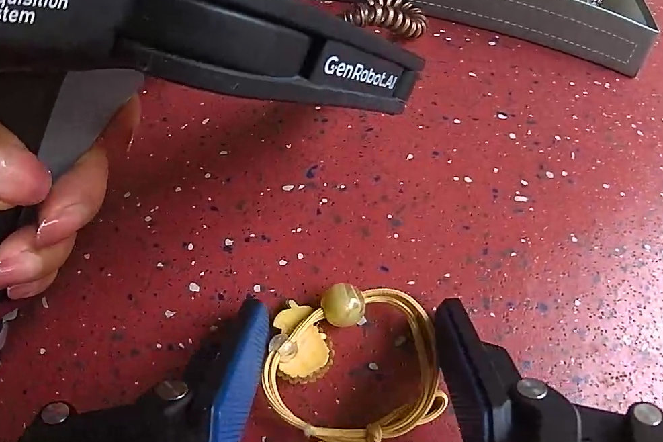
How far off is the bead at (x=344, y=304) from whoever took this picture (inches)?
4.7
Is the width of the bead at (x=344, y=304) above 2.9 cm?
No.
